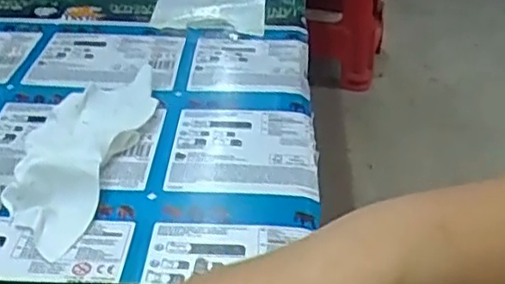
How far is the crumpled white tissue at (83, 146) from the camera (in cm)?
46.9
